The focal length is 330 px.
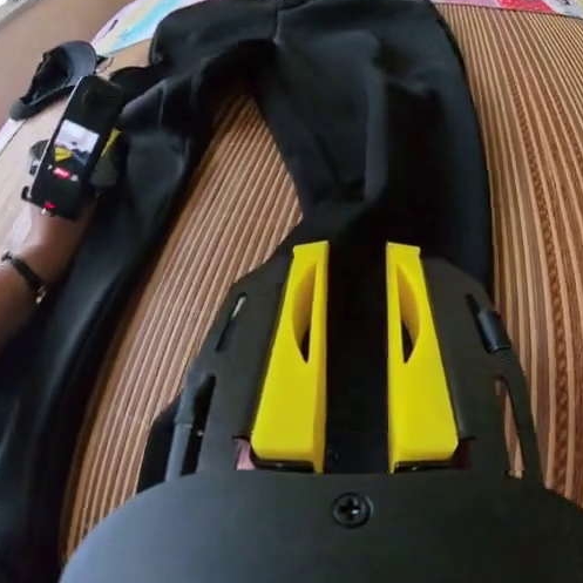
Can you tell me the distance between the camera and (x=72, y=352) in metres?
0.226

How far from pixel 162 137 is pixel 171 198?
0.296 ft

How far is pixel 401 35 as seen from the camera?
297mm

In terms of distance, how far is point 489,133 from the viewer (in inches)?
8.95

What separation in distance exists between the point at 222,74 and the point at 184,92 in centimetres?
5.0

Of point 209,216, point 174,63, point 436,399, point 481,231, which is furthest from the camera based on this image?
point 174,63

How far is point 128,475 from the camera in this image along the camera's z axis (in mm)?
187

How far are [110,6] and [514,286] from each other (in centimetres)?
180.4

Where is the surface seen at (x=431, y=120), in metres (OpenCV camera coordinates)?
(0.113, -0.142, 0.231)

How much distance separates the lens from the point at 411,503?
1.82 inches

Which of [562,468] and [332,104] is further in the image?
[332,104]

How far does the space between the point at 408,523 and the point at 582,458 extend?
0.166 metres

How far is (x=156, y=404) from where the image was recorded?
7.99 inches

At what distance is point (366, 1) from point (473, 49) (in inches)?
6.34

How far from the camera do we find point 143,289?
0.248 meters

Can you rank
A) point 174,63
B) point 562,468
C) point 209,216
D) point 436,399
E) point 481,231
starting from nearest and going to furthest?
point 436,399 → point 562,468 → point 481,231 → point 209,216 → point 174,63

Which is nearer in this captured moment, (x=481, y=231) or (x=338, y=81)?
(x=481, y=231)

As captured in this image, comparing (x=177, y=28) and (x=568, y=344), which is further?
(x=177, y=28)

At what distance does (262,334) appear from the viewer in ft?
0.283

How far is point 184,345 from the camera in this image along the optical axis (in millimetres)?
215

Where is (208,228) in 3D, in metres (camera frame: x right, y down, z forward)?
(-0.067, -0.049, 0.256)

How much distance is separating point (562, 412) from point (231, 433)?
17.8 centimetres

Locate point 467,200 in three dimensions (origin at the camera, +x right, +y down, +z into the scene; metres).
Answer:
(0.119, -0.062, 0.196)
